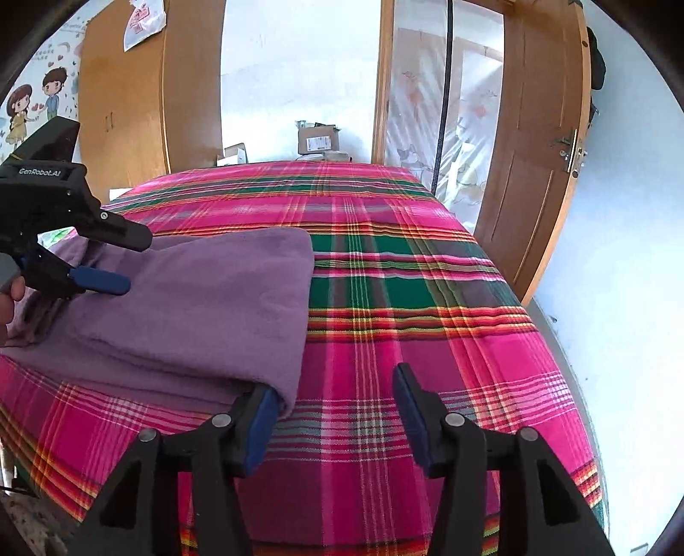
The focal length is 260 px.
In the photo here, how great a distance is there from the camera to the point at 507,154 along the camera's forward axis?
115.1cm

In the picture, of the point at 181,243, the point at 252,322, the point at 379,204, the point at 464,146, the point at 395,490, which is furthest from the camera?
the point at 464,146

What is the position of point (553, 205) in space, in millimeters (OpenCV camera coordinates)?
(813, -359, 698)

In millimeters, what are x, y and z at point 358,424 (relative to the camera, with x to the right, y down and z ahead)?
(9, 59, 115)

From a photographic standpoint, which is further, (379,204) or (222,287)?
(379,204)

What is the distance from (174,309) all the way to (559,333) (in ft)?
4.768

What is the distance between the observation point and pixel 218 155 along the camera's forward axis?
134.9 cm

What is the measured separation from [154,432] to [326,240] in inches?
8.90

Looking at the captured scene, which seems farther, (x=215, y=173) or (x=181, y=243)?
(x=215, y=173)

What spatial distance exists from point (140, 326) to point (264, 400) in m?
0.110

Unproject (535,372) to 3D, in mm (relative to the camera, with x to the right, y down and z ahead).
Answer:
(131, 49, 135)

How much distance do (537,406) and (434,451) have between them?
10.7cm

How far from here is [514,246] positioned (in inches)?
42.56

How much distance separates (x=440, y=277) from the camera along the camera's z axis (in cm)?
21.4

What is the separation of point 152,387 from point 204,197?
1.212 feet

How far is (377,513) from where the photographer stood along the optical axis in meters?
0.081

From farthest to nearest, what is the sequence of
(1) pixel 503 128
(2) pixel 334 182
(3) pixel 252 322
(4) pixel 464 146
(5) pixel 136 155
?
(4) pixel 464 146, (1) pixel 503 128, (5) pixel 136 155, (2) pixel 334 182, (3) pixel 252 322

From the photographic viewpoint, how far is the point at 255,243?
0.188m

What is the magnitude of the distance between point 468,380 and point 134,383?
19.3 cm

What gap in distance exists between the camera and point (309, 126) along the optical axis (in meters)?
1.257

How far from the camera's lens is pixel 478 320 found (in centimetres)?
17.4

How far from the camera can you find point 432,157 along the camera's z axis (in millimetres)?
1534
